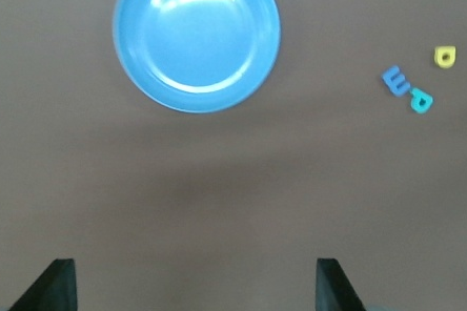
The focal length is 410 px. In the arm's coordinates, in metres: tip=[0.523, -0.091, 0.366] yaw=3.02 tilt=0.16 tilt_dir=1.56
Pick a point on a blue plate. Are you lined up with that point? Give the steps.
Blue plate: at (197, 29)
Going straight down, the gripper lands at: (209, 94)
Gap right in the picture ≈ -0.013 m
Gap up in the picture ≈ 0.080 m
Picture right, in the arm's axes = (cos(yaw), sin(yaw)) = (cos(3.02), sin(3.02)) = (-0.993, 0.121)
Picture up, in the arm's axes = (-sin(yaw), cos(yaw)) = (-0.121, -0.993)
Move = gap right × picture right + gap up × picture up = -0.013 × (-0.993, 0.121) + 0.080 × (-0.121, -0.993) = (0.003, -0.081) m
New position = tip + move = (0.523, -0.091) + (0.003, -0.081) = (0.526, -0.172) m
Distance to move = √(0.003² + (-0.081)²) = 0.081 m
Lined up (within 0.02 m)? 0.081 ≥ 0.02, so no
